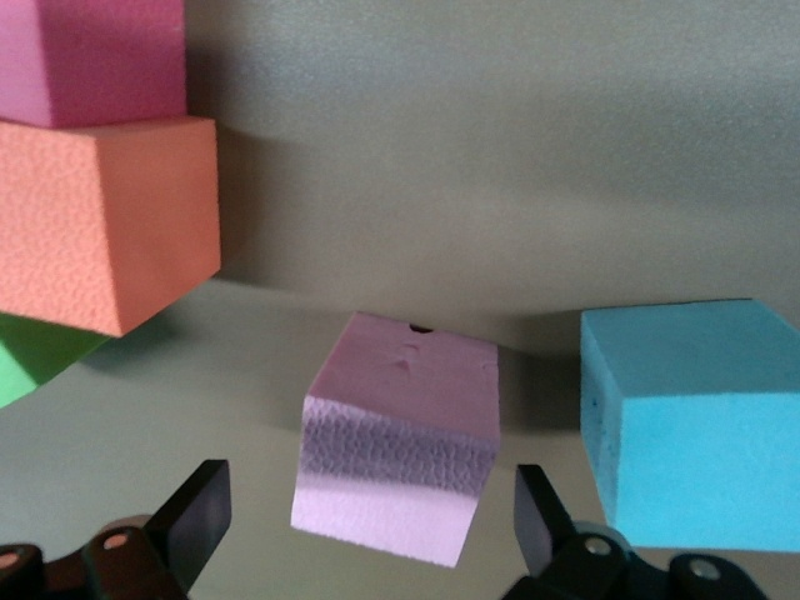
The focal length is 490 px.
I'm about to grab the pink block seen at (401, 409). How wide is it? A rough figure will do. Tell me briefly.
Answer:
roughly 0.06 m
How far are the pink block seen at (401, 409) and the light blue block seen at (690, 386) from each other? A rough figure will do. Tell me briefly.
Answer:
They're about 0.08 m apart.
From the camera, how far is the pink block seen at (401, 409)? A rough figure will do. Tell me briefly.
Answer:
Estimated at 0.15 m.
